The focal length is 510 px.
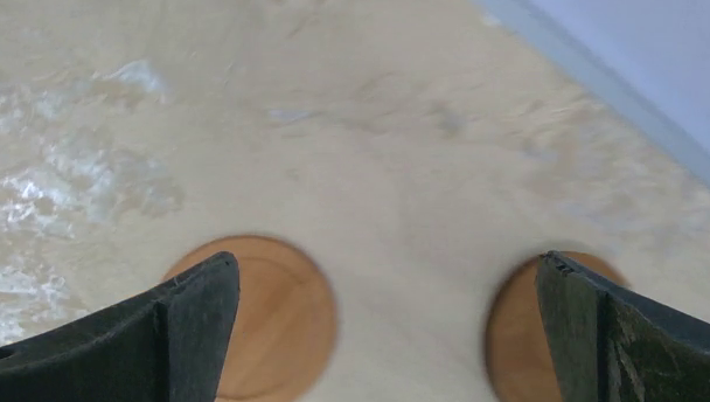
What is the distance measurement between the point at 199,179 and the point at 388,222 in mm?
100

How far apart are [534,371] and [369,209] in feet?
0.451

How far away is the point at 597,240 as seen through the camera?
0.314 m

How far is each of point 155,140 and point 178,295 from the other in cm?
15.8

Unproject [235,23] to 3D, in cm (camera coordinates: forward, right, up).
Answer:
(26.1, -6.0, 8.9)

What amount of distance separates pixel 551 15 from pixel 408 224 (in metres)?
0.162

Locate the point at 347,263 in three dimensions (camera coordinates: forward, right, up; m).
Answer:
(0.272, -0.004, -0.033)

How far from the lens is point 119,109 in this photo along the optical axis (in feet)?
0.806

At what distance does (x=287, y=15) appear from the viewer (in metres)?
0.268

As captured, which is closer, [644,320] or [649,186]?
[644,320]

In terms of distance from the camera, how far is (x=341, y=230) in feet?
0.891

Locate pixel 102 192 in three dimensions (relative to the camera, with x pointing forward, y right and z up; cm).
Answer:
(24.3, -11.6, 0.4)

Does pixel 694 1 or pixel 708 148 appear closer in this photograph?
pixel 694 1

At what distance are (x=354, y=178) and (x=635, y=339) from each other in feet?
0.650

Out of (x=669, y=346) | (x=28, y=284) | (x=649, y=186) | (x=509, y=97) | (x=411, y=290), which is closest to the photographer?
(x=669, y=346)

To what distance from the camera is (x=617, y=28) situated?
0.298 m

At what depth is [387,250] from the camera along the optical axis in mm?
277

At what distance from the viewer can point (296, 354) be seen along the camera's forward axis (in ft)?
0.855

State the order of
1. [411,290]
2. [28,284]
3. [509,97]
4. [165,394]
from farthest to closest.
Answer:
[509,97] > [411,290] > [28,284] > [165,394]

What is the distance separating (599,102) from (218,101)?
234 mm

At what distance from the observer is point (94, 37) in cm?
24.4

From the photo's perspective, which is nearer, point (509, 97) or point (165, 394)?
point (165, 394)

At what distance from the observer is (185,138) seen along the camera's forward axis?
0.829ft
